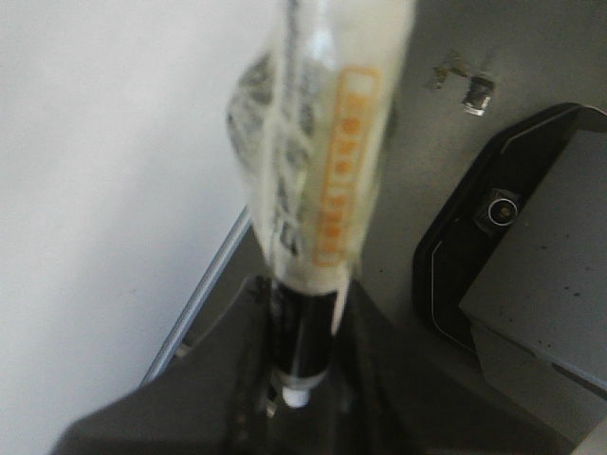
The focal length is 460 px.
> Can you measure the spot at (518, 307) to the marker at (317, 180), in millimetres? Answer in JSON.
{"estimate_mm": 684}
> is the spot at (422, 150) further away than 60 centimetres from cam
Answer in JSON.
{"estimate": true}
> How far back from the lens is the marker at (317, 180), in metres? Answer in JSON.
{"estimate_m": 0.085}
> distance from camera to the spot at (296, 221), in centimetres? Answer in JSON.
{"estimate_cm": 9.1}
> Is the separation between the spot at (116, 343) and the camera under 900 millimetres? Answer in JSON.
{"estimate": true}
